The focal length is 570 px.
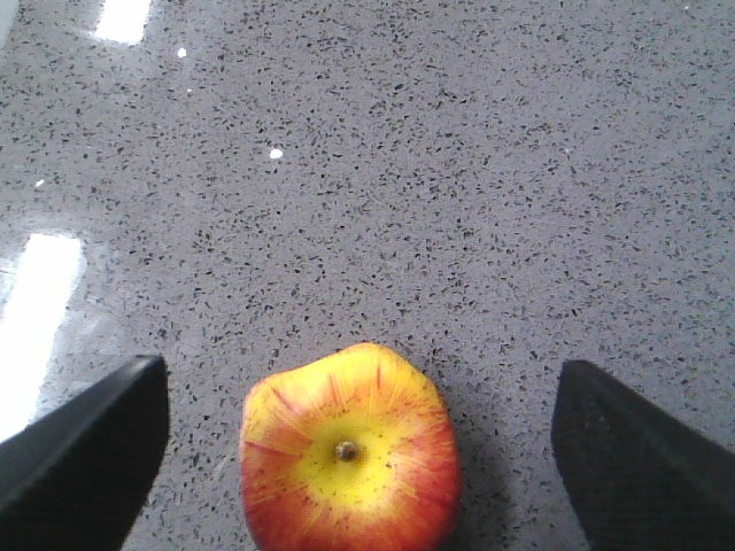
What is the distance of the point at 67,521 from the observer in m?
0.081

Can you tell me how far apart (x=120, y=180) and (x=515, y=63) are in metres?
0.189

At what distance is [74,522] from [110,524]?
0.011 metres

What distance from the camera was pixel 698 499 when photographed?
6.9cm

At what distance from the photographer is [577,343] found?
233mm

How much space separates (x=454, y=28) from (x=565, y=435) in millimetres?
225

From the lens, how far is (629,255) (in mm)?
248

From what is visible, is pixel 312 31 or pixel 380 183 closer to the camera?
pixel 380 183

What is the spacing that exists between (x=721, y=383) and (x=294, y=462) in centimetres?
18.3

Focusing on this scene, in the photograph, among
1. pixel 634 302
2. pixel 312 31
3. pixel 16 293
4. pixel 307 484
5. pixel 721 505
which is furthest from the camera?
pixel 312 31

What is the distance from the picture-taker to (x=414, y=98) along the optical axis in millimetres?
263

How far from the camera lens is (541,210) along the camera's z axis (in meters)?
0.251

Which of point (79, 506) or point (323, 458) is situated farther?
point (323, 458)

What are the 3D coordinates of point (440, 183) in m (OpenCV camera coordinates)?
(0.033, -0.033, 0.250)

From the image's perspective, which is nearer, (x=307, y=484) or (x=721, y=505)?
(x=721, y=505)

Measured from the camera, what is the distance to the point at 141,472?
0.337 feet

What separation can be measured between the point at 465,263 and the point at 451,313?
0.023 meters

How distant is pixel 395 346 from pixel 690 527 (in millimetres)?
158

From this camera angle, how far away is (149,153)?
0.797ft

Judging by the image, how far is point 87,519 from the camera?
86 mm

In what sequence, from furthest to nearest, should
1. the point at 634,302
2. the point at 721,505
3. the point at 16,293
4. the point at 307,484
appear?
the point at 634,302 → the point at 16,293 → the point at 307,484 → the point at 721,505

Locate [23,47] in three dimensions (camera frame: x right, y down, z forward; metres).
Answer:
(-0.152, -0.094, 0.254)

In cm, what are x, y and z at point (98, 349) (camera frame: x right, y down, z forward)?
(-10.1, 3.5, 21.5)
